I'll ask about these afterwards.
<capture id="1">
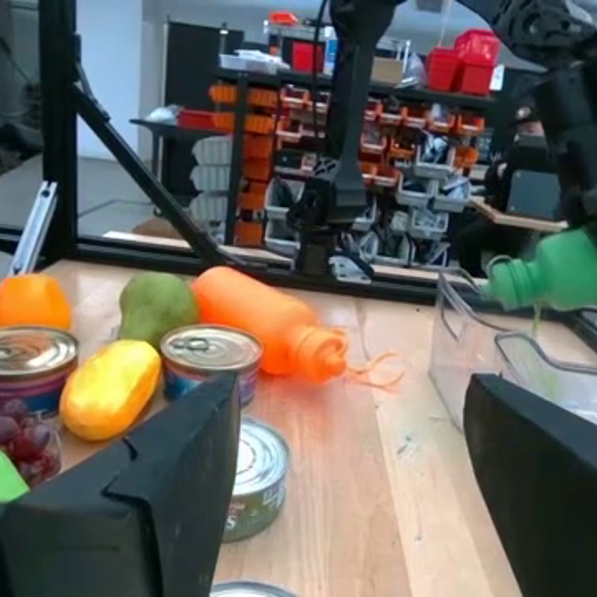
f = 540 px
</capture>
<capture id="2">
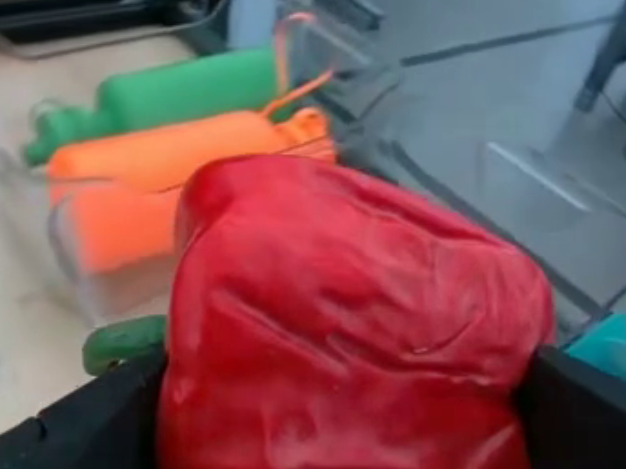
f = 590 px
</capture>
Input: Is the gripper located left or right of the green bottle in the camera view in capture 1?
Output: left
